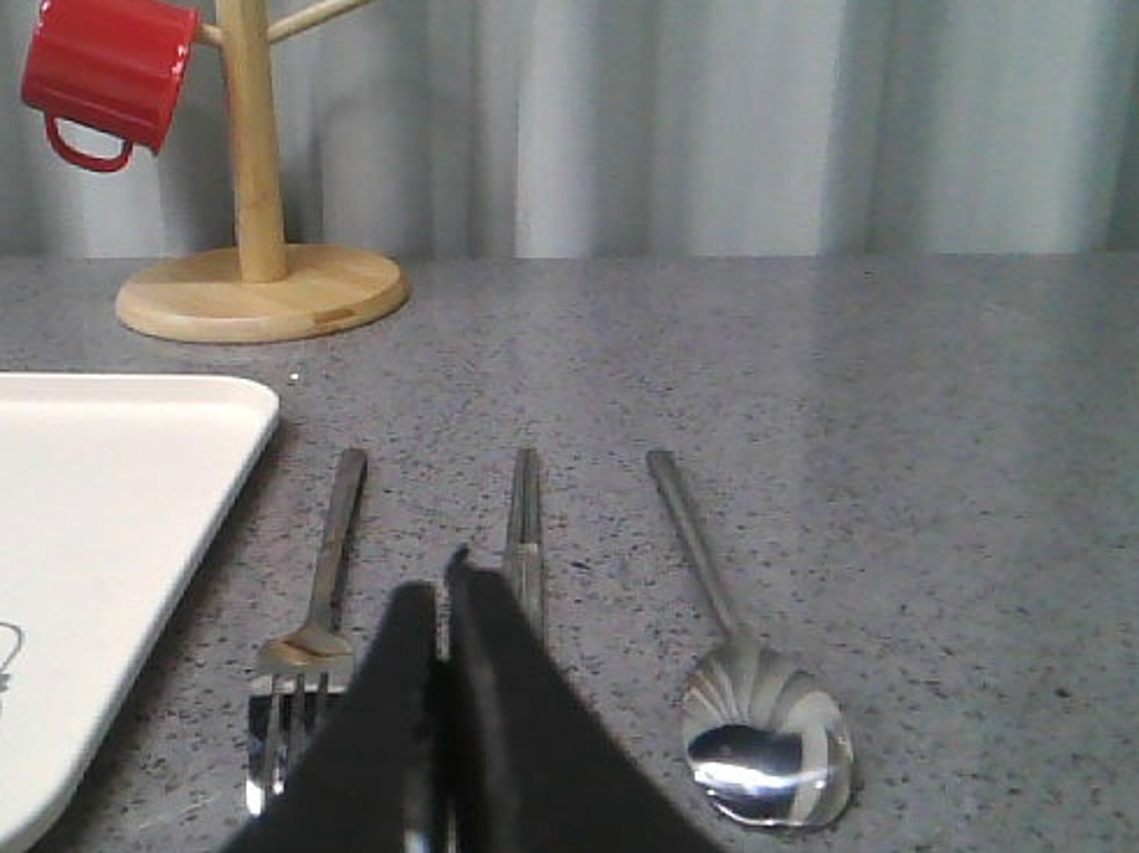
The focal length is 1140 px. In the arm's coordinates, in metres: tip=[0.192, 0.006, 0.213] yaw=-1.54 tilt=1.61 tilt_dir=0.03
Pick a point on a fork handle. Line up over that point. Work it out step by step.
Fork handle: pixel (331, 568)
Going straight down, the gripper lands: below the image
Error right in the image ≈ -0.039 m
Error up in the image ≈ 0.199 m
Image right, in the arm's axes = (cos(yaw), sin(yaw)) = (cos(-1.54), sin(-1.54)) = (0.031, -1.000)
Image up, in the arm's axes = (-sin(yaw), cos(yaw)) = (1.000, 0.031)
Move = error right × image right + error up × image up = -0.039 × (0.031, -1.000) + 0.199 × (1.000, 0.031) = (0.198, 0.045) m
Goal = tip + move = (0.192, 0.006) + (0.198, 0.045) = (0.390, 0.051) m
Distance to move = √(0.198² + 0.045²) = 0.203 m
Already lined up (within 0.02 m)? 0.203 ≥ 0.02, so no
